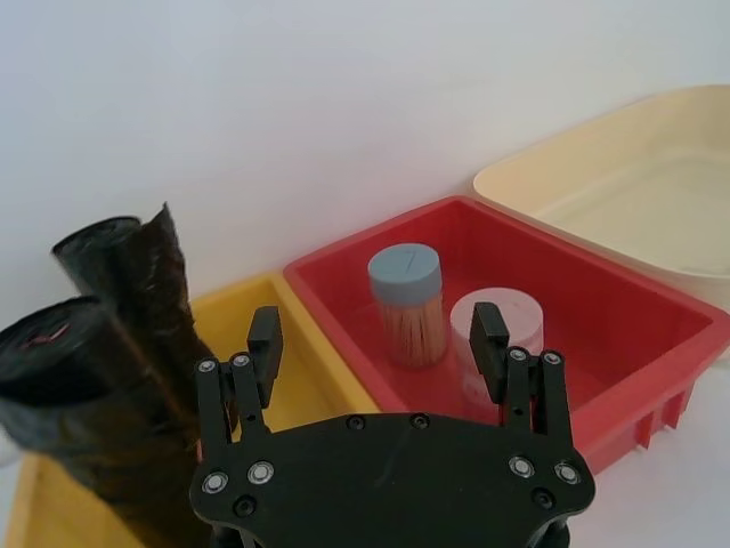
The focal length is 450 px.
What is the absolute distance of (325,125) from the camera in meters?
0.356

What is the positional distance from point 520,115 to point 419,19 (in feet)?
0.511

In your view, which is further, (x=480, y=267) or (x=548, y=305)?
(x=480, y=267)

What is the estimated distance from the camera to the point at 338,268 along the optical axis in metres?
0.378

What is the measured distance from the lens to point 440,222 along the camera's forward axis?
415 mm

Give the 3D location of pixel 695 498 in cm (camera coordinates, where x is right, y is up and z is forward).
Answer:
(17.5, -11.8, 23.5)

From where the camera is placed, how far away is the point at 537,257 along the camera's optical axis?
342 mm

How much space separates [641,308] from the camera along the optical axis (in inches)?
10.78

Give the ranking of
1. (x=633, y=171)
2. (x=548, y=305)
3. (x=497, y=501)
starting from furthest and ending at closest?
(x=633, y=171) → (x=548, y=305) → (x=497, y=501)

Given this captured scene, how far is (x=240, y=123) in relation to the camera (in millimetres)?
323

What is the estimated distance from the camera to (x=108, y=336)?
170 mm

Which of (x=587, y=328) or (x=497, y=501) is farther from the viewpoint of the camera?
(x=587, y=328)

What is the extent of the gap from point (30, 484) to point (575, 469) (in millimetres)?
268

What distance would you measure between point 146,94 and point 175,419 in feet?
0.686

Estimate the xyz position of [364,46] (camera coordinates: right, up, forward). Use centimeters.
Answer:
(0.0, 17.8, 34.6)

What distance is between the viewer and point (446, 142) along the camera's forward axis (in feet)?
1.385

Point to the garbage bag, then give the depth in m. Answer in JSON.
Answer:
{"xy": [63, 389], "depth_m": 0.155}

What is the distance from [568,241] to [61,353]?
30.9 centimetres
